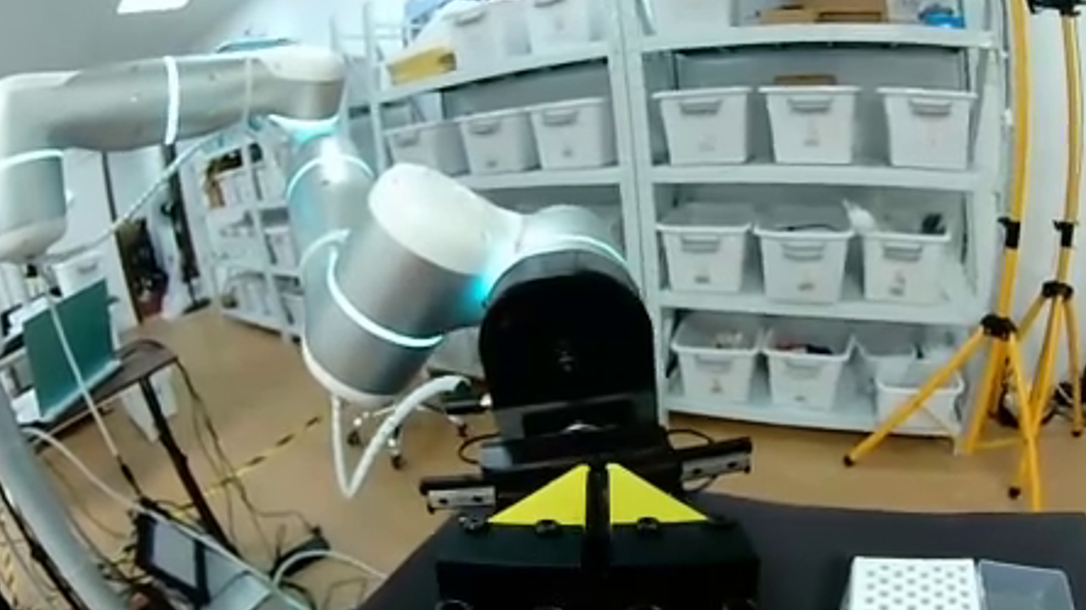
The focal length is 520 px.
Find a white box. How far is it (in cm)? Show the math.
Pixel: (701, 118)
Edge pixels: (663, 127), (749, 124)
Size in pixels = √((749 - 663)² + (127 - 124)²) = 86 px
True size ≈ 26.0 cm
Depth = focal length · true size / size in pixels = 520 · 26.0 / 86 = 157.2 cm
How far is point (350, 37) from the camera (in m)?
2.022
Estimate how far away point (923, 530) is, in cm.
38.3
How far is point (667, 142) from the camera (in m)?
1.668
